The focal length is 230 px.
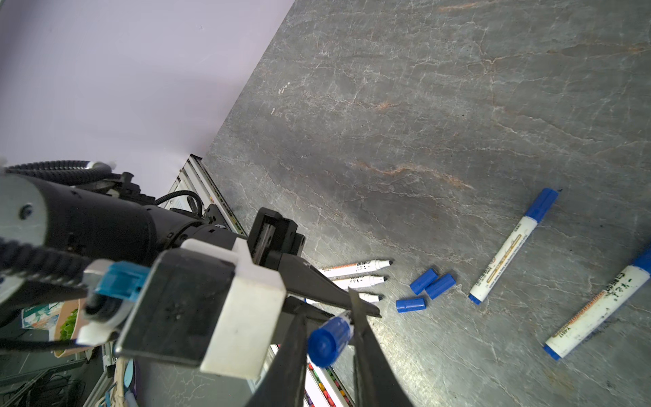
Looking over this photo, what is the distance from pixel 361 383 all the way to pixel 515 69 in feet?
1.253

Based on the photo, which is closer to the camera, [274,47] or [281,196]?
[281,196]

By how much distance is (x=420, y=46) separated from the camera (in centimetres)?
37.0

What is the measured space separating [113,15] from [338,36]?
44.6cm

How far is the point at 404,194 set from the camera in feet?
1.072

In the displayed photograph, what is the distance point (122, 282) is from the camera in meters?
0.081

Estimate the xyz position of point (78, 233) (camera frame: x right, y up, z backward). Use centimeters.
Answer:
(-12.7, -1.8, -11.6)

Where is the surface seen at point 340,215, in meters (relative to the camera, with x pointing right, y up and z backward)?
(0.018, -0.030, -0.372)

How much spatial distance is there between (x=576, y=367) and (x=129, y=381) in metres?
0.792

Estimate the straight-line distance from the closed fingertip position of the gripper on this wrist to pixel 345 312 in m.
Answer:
0.009

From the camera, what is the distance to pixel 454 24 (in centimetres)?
34.9

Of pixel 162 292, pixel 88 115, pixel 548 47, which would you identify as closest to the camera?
pixel 162 292

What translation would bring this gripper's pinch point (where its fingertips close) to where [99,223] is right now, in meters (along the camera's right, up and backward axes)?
(-0.123, 0.037, -0.028)

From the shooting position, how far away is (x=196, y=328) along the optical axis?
0.244 ft

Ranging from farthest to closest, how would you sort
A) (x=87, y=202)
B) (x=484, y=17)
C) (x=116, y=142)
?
(x=116, y=142) > (x=484, y=17) > (x=87, y=202)

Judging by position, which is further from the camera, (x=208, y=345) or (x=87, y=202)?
(x=87, y=202)

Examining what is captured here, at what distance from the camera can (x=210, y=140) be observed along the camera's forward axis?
0.675m

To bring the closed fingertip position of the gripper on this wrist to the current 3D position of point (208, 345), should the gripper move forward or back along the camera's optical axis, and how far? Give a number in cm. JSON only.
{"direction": "back", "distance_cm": 1.9}

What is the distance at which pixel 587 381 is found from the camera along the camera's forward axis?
8.00 inches

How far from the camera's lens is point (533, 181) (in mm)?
256

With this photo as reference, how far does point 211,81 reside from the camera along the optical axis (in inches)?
23.42

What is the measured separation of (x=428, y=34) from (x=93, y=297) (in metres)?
0.469

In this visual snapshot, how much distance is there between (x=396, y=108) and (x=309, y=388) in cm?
41.9

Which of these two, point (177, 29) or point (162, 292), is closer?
point (162, 292)

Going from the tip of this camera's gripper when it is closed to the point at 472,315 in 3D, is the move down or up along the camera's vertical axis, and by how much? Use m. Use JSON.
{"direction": "down", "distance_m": 0.075}

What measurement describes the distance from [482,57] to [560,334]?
0.318m

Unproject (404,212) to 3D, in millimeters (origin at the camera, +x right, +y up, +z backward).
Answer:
(105, -21, -322)
